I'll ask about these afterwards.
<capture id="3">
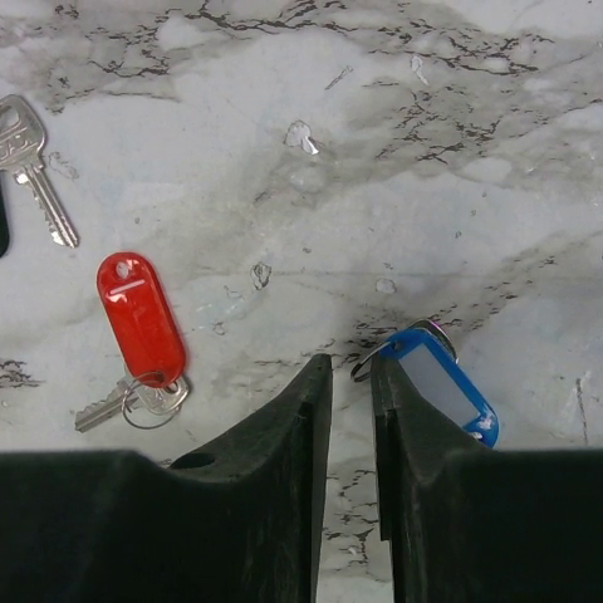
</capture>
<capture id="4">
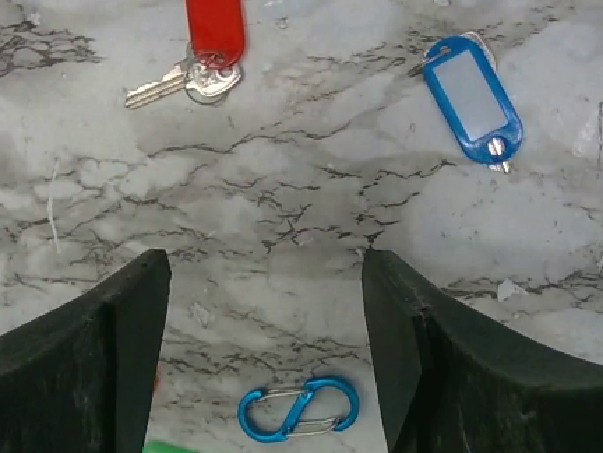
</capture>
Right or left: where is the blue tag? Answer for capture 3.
right
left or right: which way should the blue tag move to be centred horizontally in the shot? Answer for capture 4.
left
